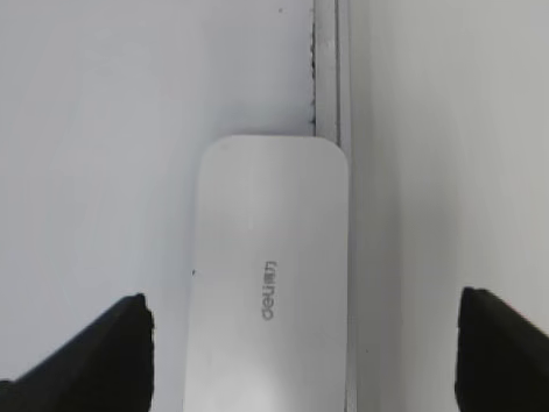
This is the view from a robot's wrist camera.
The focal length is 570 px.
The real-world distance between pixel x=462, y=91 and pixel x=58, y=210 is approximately 204mm.
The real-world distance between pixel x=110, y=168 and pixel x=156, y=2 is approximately 87mm.
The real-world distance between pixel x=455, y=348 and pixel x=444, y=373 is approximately 12mm.
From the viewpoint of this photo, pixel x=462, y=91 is 286mm away.
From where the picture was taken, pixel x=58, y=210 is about 272mm away.
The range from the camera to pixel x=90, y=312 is 263mm.
